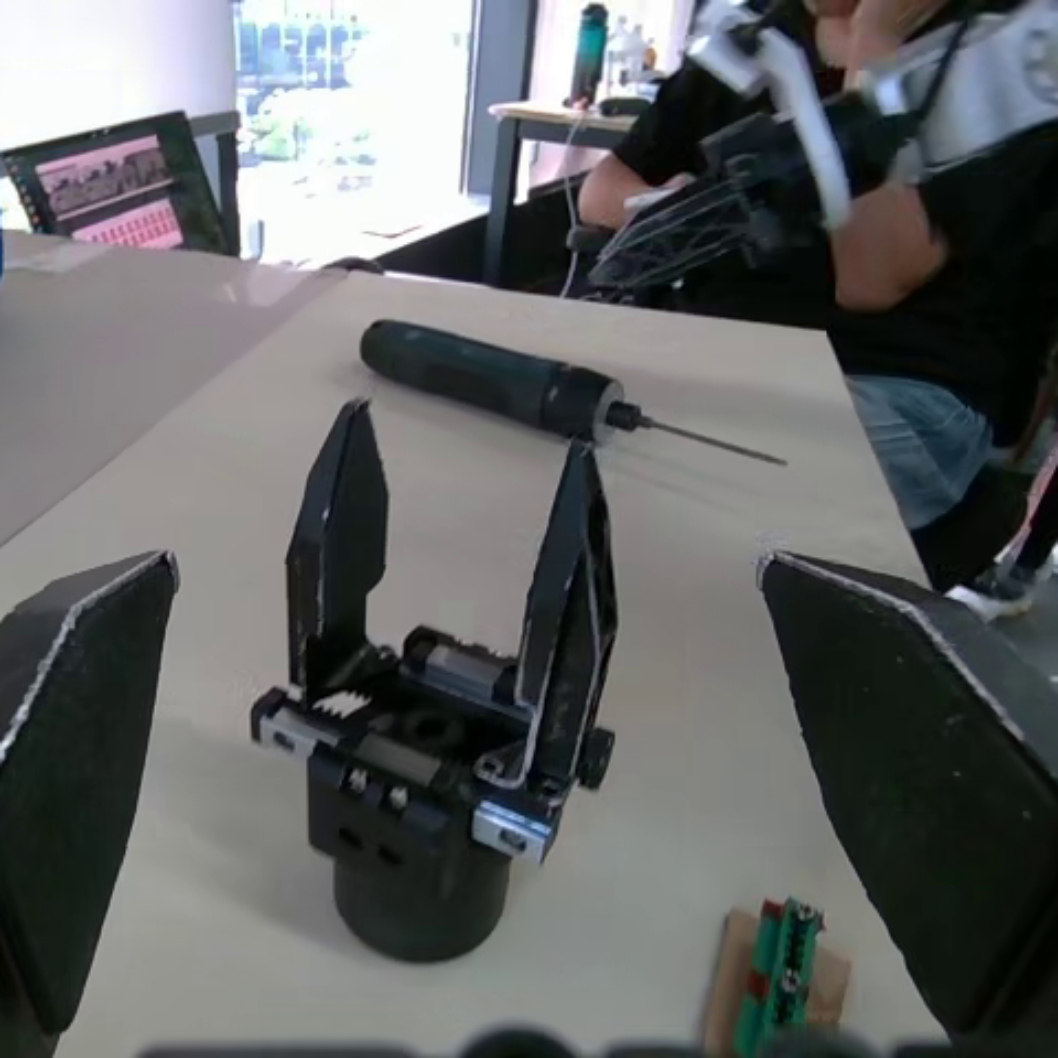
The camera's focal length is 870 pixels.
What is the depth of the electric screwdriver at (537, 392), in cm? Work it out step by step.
Real size: about 23.6 cm
Edges: (362, 346), (739, 445)
Apparent size = sqrt((739 - 362)^2 + (445 - 346)^2) = 390 px
Distance = focal length * real size / apparent size = 870 * 23.6 / 390 = 52.6 cm
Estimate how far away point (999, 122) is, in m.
0.378
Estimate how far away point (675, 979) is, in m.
0.221
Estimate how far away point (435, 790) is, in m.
0.188
